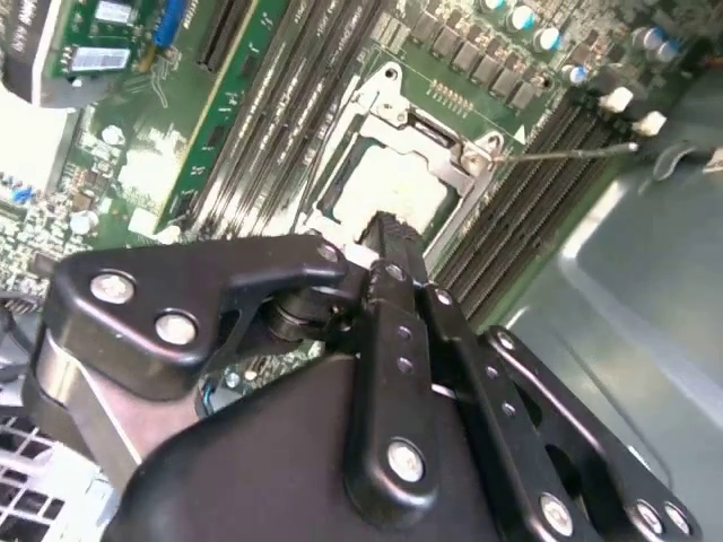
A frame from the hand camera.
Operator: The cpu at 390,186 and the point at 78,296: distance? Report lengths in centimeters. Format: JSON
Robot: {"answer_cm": 15.6}
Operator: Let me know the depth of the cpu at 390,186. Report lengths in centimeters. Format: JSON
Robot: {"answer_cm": 20.4}
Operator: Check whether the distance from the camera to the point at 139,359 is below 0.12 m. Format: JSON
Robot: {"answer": true}
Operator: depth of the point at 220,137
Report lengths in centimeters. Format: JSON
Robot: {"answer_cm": 18.8}
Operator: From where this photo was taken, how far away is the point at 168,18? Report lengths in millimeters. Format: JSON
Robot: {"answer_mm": 169}
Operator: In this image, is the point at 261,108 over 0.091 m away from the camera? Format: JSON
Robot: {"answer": true}
